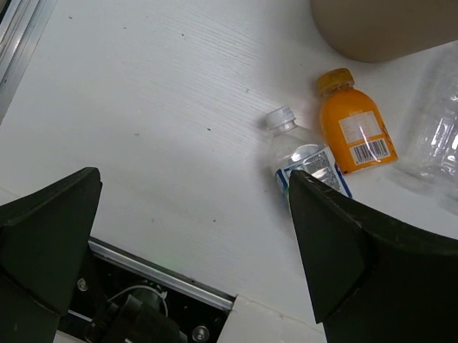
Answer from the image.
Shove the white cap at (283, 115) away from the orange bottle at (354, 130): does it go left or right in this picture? left
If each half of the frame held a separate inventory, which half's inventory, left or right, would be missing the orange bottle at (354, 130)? left
